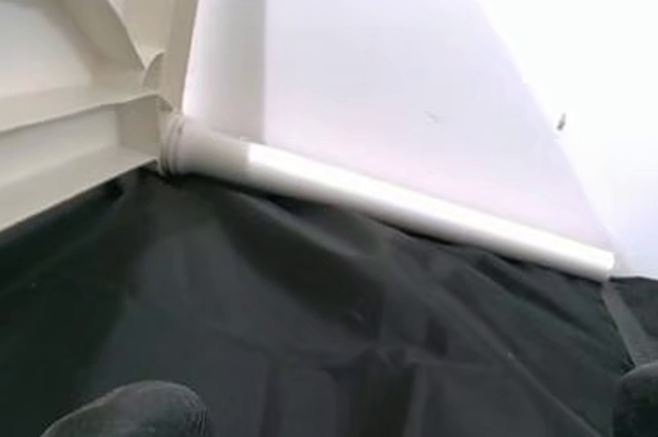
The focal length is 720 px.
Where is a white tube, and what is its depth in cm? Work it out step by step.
Position in the image: (194, 150)
Edges: (164, 140), (603, 279)
Size in pixels = √((603 − 164)² + (279 − 140)²) = 460 px
Real size ≈ 36.0 cm
Depth = focal length × real size / size in pixels = 720 × 36.0 / 460 = 56.3 cm
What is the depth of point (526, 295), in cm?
47.5
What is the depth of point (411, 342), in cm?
35.2
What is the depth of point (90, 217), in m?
0.415
